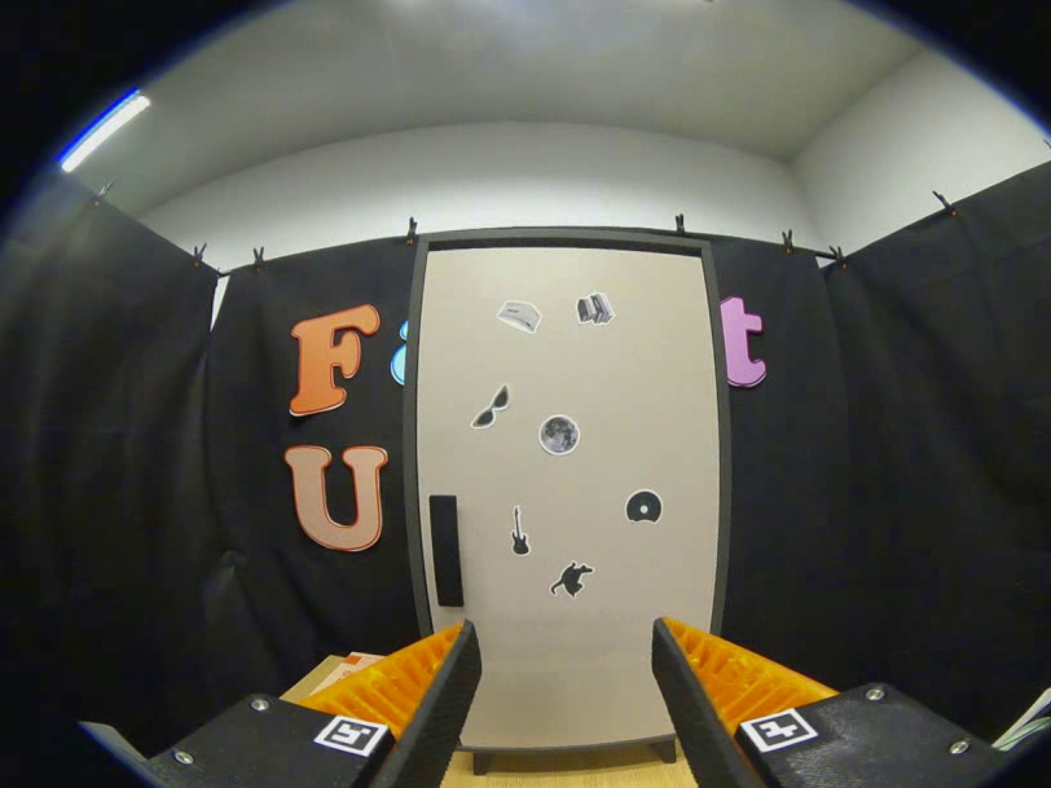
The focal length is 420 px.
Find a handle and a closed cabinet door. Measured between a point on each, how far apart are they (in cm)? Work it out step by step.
Handle: pixel (444, 550), depth ~ 47.0 cm
Closed cabinet door: pixel (566, 485), depth ~ 51.1 cm
Difference across the image ~ 16.6 cm
Depth difference = 51.1 - 47.0 = 4.1 cm
Total distance = sqrt(difference across the image**2 + depth difference**2) = sqrt(16.6**2 + 4.1**2) = 17.1 cm
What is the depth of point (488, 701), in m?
0.49
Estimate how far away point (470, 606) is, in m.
0.49
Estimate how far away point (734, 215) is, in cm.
127.6
